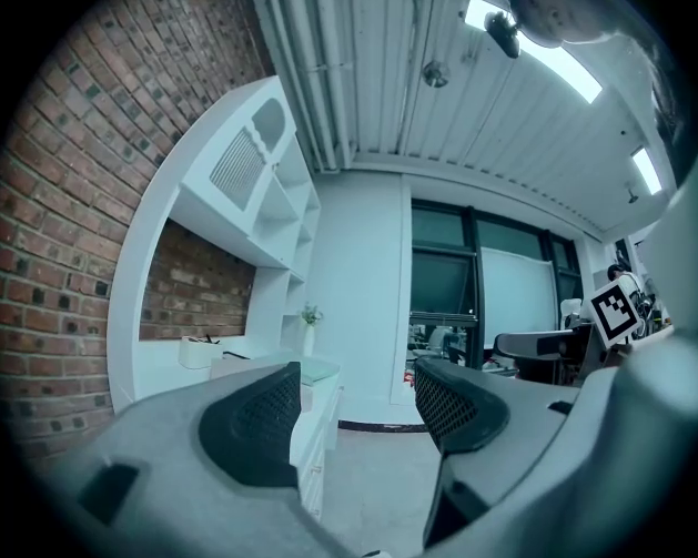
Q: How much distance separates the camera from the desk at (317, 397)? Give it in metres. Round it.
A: 0.5
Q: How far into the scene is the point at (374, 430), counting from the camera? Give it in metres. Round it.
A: 1.2
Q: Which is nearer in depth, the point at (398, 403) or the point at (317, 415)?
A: point at (317, 415)
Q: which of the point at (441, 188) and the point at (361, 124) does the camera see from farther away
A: point at (441, 188)
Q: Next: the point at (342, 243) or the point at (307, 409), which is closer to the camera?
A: point at (307, 409)
